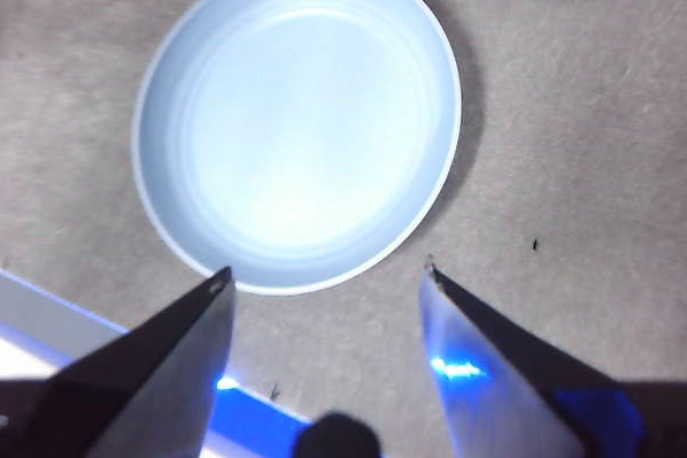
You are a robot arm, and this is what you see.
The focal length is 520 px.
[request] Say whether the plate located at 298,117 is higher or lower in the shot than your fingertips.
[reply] In the shot, the plate located at 298,117 appears higher than the fingertips.
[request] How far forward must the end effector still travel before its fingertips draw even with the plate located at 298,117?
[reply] Along the gripper's pointing direction, the plate located at 298,117 lies ahead of the fingertips by 8.2 in.
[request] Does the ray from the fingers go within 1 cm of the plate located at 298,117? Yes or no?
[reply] No.
